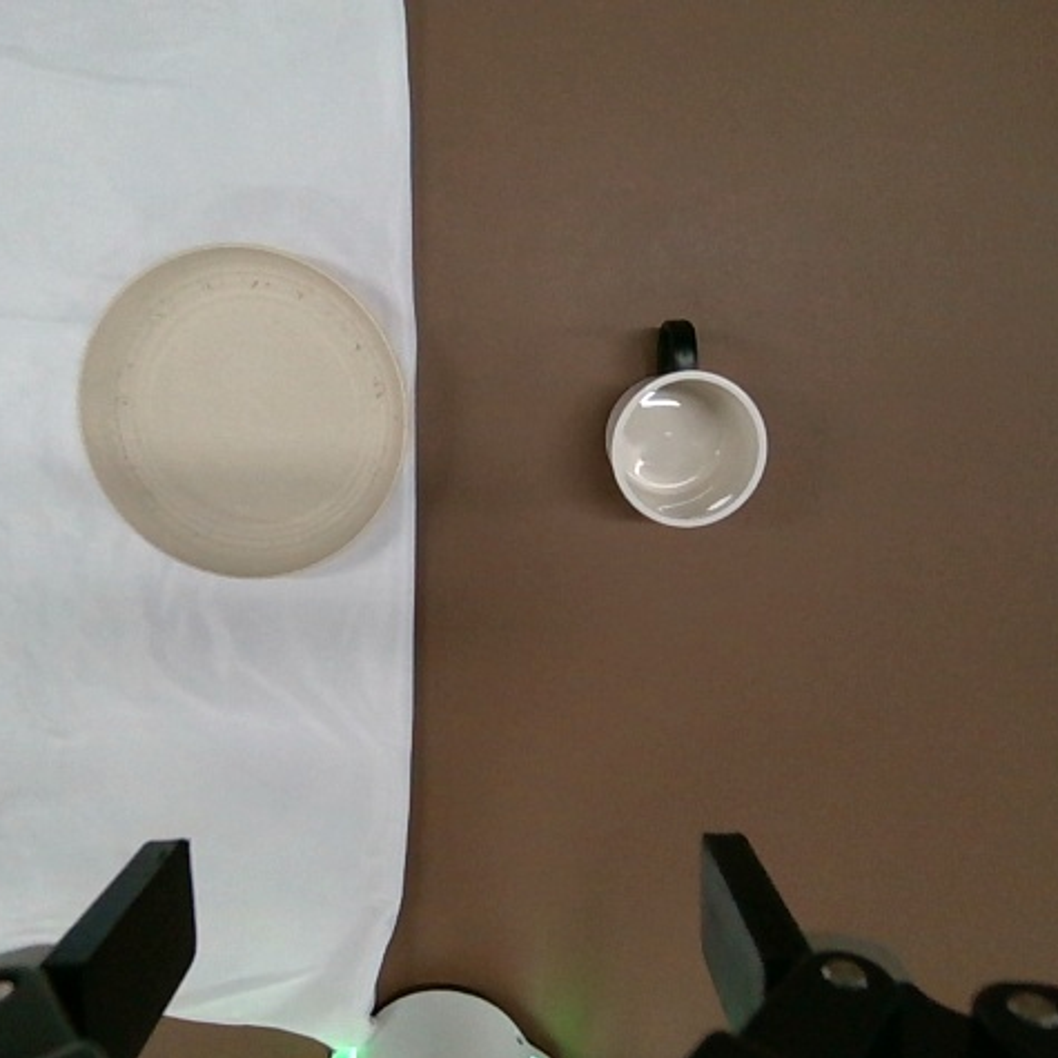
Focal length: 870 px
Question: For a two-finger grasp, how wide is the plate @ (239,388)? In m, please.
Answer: 0.224

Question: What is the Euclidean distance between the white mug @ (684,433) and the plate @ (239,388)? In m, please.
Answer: 0.313

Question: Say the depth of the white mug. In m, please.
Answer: 0.606

